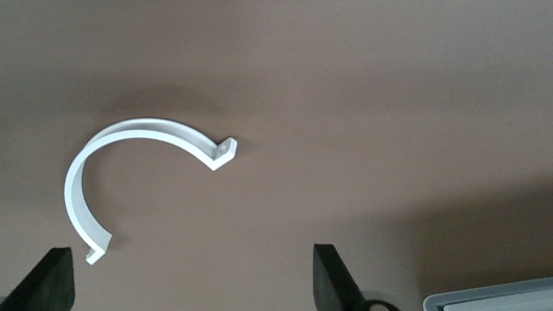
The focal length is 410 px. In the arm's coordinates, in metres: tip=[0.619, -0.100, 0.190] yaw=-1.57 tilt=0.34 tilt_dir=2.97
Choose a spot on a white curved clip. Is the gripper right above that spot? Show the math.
White curved clip: pixel (97, 143)
Spot straight below the gripper: (222, 77)
Offset right in the image ≈ -0.109 m
Offset up in the image ≈ -0.055 m
Image right, in the arm's axes = (cos(yaw), sin(yaw)) = (cos(-1.57), sin(-1.57)) = (0.001, -1.000)
Image up, in the arm's axes = (-sin(yaw), cos(yaw)) = (1.000, 0.001)
Move = offset right × image right + offset up × image up = -0.109 × (0.001, -1.000) + (-0.055) × (1.000, 0.001) = (-0.055, 0.109) m
Goal = tip + move = (0.619, -0.100) + (-0.055, 0.109) = (0.564, 0.009) m
Length of the move = √((-0.055)² + 0.109²) = 0.122 m
Lined up (within 0.02 m)? 0.122 ≥ 0.02, so no
